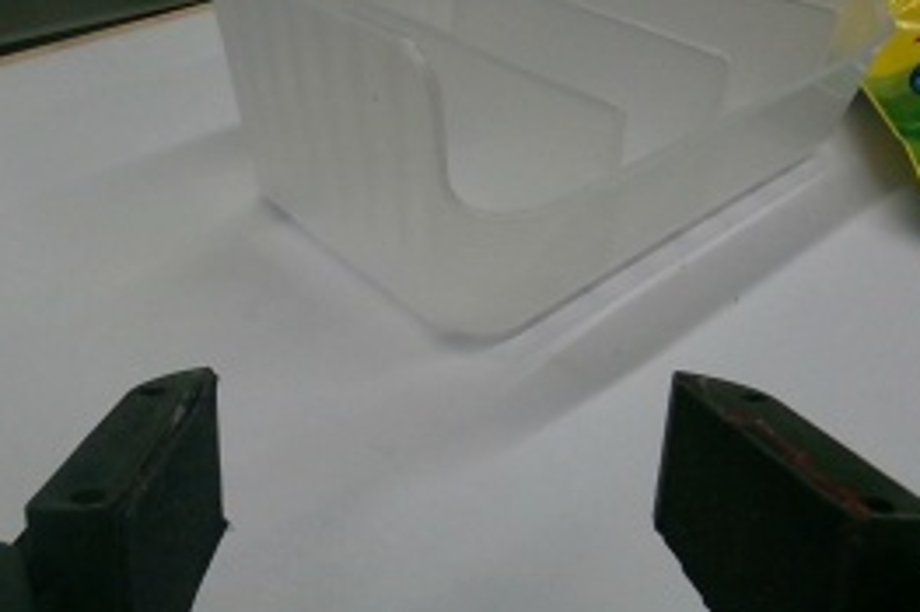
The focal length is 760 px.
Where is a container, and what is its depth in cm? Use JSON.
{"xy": [512, 110], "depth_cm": 24.3}
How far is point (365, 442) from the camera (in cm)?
21.1
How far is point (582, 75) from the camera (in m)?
0.275
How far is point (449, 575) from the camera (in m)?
0.181
